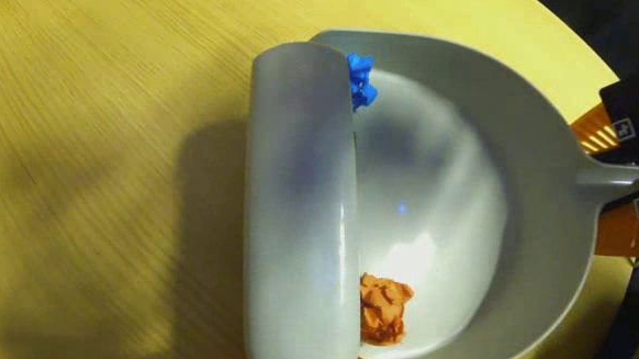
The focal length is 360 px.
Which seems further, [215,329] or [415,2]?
[415,2]

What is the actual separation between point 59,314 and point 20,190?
0.088 m

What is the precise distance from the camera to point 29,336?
129 millimetres

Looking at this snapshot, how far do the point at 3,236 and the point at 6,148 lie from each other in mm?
66

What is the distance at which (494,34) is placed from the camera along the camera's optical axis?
0.952ft

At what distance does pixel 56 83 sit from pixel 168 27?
0.090m

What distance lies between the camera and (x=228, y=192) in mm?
183

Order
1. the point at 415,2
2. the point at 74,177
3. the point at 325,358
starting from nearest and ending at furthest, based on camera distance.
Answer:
the point at 325,358, the point at 74,177, the point at 415,2

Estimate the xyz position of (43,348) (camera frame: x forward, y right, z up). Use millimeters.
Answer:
(129, -154, -106)

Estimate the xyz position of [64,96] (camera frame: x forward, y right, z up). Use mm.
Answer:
(179, -164, 65)

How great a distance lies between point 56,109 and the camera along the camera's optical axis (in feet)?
0.575

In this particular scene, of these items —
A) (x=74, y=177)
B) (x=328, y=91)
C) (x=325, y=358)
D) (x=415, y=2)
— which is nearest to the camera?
(x=325, y=358)

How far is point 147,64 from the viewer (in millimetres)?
199

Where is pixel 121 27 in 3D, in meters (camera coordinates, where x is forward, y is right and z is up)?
(0.203, -0.140, 0.128)

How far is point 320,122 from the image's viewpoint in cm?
11.1

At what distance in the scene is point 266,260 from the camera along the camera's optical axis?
0.094 metres

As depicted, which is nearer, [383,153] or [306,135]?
[306,135]

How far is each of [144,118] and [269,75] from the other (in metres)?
0.110

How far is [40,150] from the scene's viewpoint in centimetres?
16.5

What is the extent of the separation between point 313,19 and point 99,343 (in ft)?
0.917

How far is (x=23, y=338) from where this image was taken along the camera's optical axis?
0.127 m

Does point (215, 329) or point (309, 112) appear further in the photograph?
point (215, 329)

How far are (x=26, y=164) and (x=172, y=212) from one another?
10.7 cm
